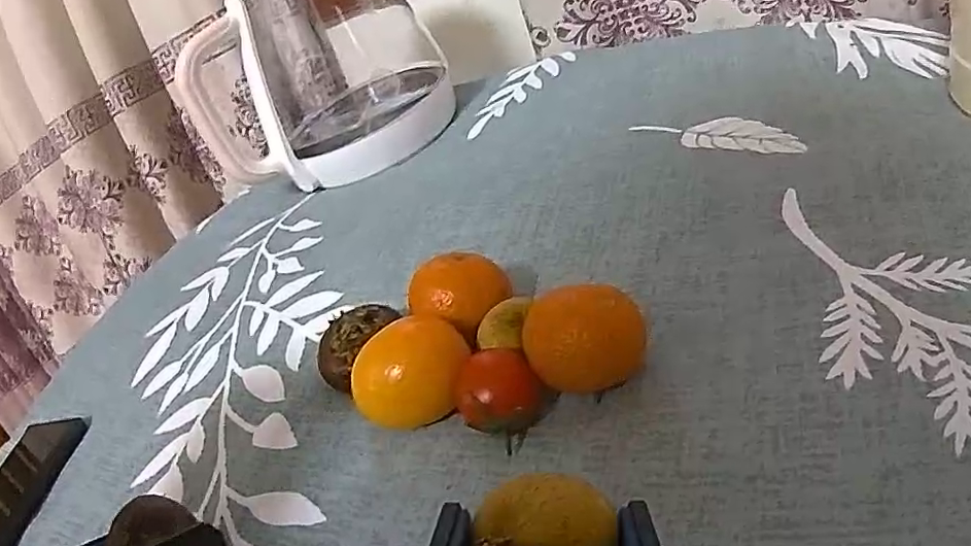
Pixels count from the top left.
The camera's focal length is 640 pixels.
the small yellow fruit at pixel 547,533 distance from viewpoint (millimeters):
109
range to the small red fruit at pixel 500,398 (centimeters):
20
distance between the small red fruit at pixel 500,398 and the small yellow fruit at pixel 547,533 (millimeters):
93
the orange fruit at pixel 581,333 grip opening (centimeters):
4
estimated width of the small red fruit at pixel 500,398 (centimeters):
3
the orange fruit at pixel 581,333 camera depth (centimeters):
19
